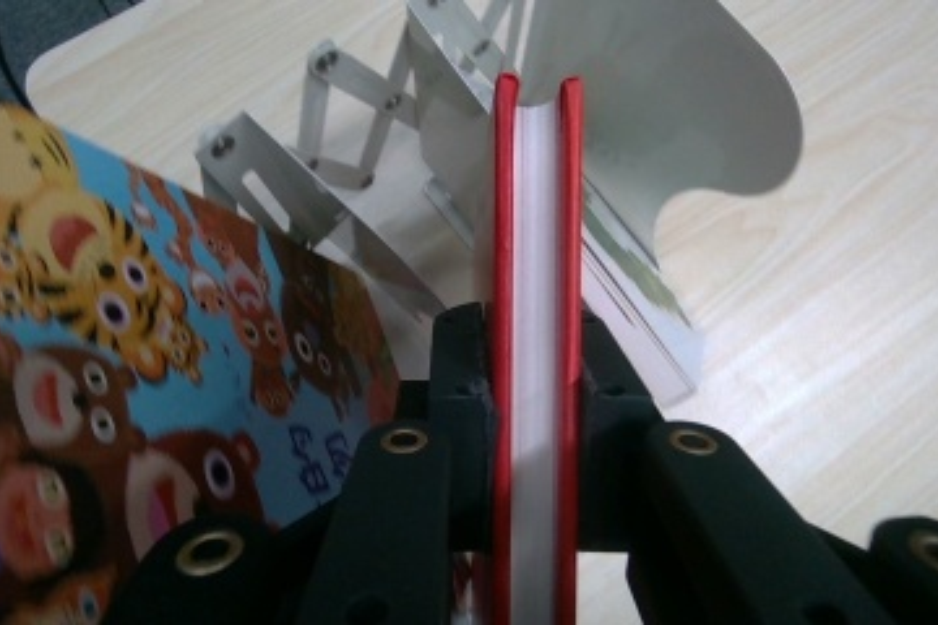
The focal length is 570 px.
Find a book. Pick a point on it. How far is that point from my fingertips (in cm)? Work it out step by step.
Where the fingertips would meet: at (511, 350), depth ≈ 11.4 cm
Book: at (535, 319), depth ≈ 8.8 cm
Ahead = object depth - fingertip depth = 8.8 - 11.4 = -2.6 cm
Right of the fingertips ≈ 0.2 cm
Down from the fingertips ≈ -0.6 cm
Straight-line distance = √(ahead² + right² + down²) = √((-2.6)² + 0.2² + (-0.6)²) = 2.7 cm
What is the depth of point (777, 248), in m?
0.358
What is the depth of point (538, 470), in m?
0.083
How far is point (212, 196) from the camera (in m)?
0.219
